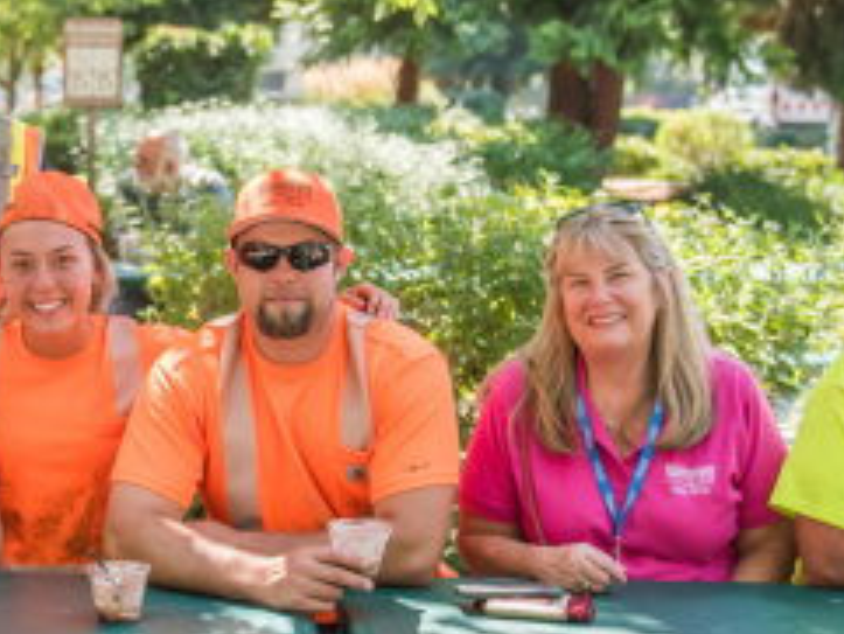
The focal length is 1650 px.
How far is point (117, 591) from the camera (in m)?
3.31
